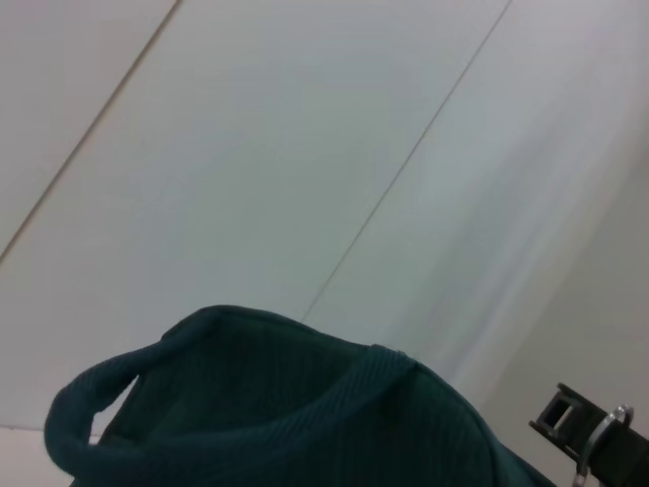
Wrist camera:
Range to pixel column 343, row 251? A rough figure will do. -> 0.71 meters.
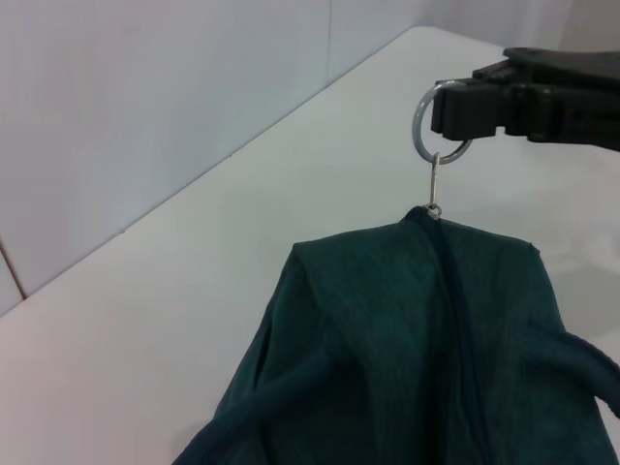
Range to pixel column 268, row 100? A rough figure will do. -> 0.57 meters.
